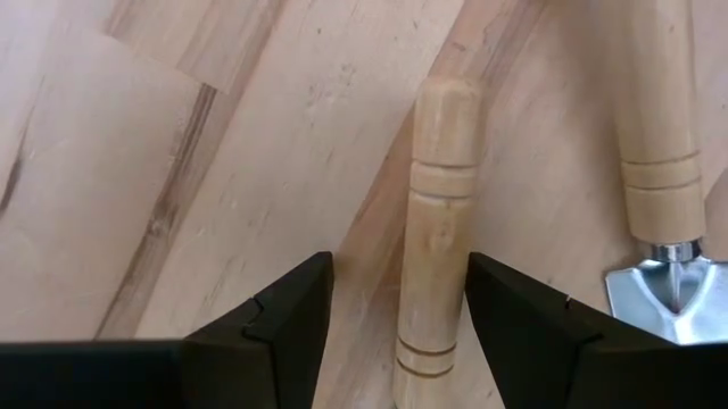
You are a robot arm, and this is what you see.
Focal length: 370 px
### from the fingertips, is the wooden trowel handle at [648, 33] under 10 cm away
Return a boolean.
True

